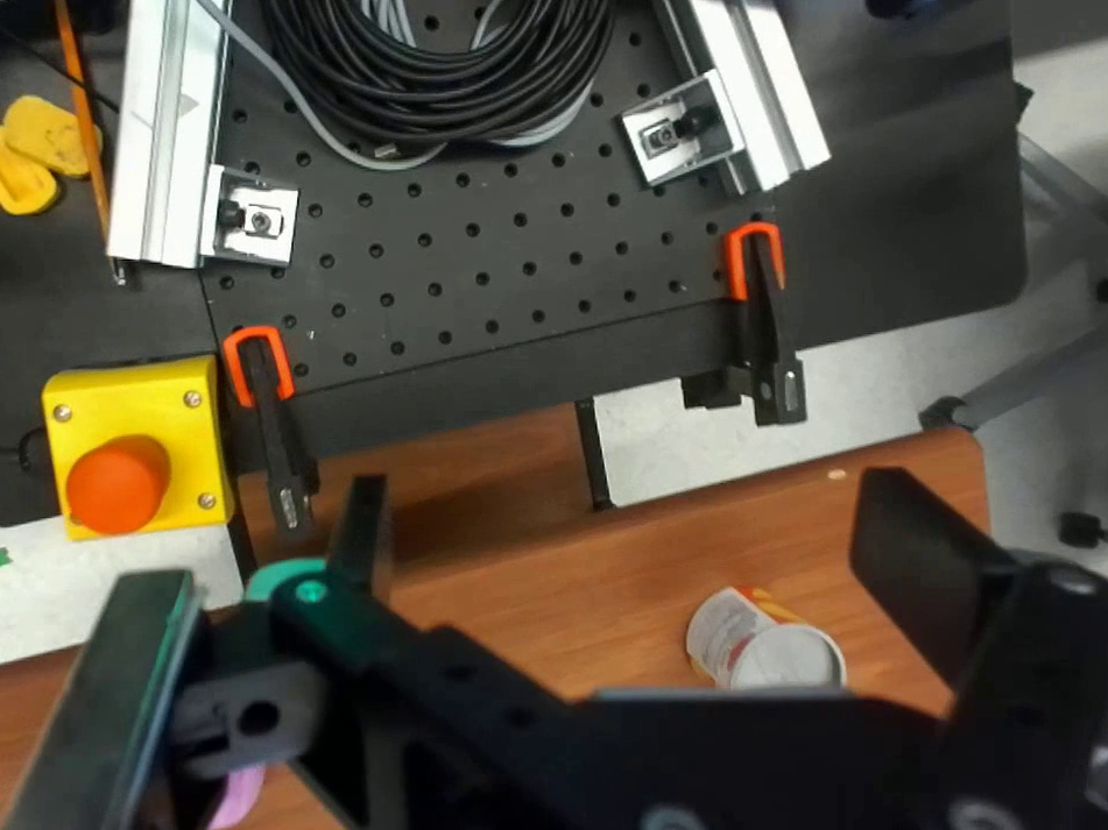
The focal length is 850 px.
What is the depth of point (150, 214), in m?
0.38
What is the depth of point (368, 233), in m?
0.44
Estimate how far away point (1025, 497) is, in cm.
129.0
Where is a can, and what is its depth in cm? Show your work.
Pixel: (755, 647)
Endpoints: (686, 638), (831, 638)
Span in the image = 831 - 686 = 145 px
Actual span ≈ 7.7 cm
Depth = focal length · actual span / span in the image = 850 · 7.7 / 145 = 45.1 cm
